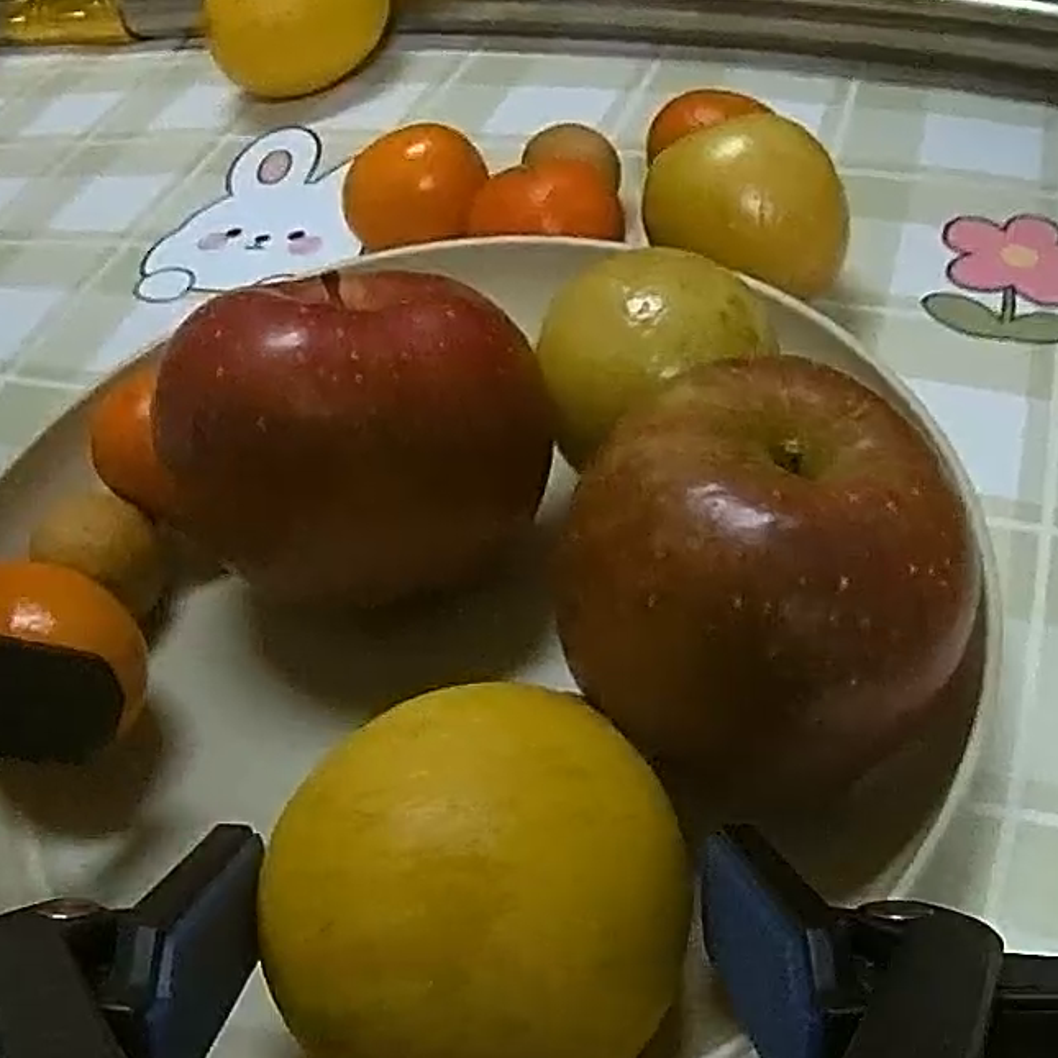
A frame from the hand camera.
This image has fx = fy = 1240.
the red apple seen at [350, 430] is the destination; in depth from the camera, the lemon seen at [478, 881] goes farther
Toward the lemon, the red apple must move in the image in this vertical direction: down.
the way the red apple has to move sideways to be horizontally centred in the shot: right.
